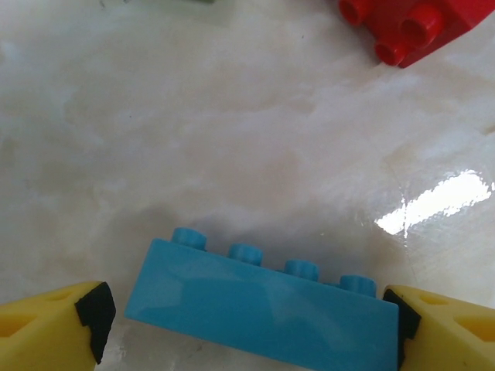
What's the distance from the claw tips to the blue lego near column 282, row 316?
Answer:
2.3 cm
